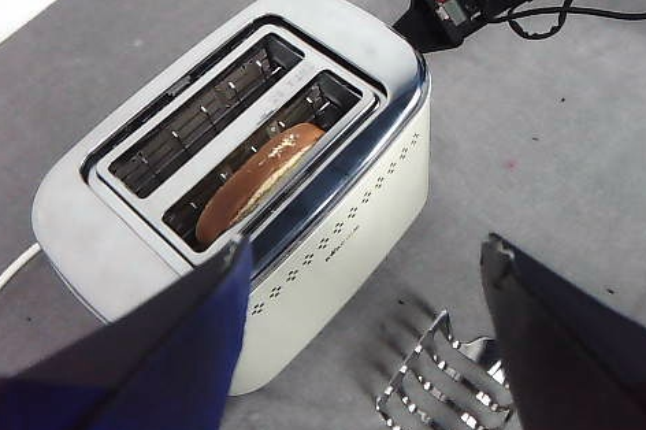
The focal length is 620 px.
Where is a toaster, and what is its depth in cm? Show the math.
Location: (304, 55)
Endpoints: (153, 80), (359, 286)
Size in the image = sqrt((359 - 153)^2 + (286 - 80)^2) = 291 px
Actual size ≈ 21.5 cm
Distance from the camera = focal length * actual size / size in the image = 620 * 21.5 / 291 = 45.8 cm
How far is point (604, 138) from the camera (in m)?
0.570
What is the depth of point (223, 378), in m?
0.111
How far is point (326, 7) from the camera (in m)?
0.440
